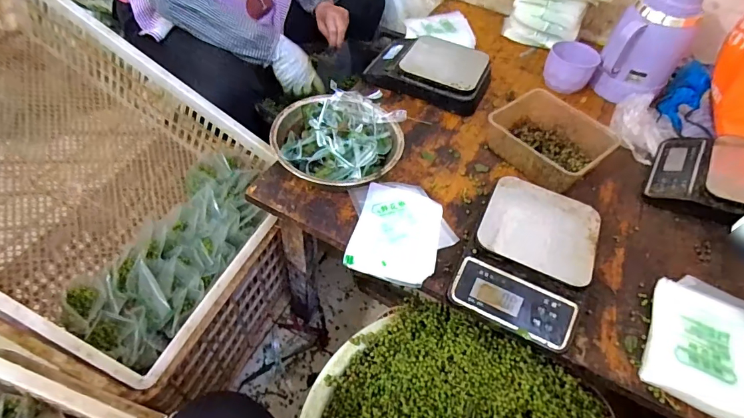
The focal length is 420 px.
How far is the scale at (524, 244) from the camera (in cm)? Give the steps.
Edge pixels: (563, 195), (503, 328)
Actual span ≈ 19.1 cm
Apparent span = sqrt((563 - 503)^2 + (328 - 195)^2) = 146 px
Depth = focal length * actual span / apparent span = 420 * 19.1 / 146 = 54.9 cm
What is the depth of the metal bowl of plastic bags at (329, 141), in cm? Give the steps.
Edge pixels: (269, 134), (404, 135)
Actual span ≈ 20.6 cm
Apparent span = sqrt((404 - 269)^2 + (135 - 134)^2) = 135 px
Depth = focal length * actual span / apparent span = 420 * 20.6 / 135 = 64.1 cm
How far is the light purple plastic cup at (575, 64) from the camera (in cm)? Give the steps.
Edge pixels: (544, 63), (600, 63)
Actual span ≈ 11.1 cm
Apparent span = 600 - 544 = 56 px
Depth = focal length * actual span / apparent span = 420 * 11.1 / 56 = 83.2 cm
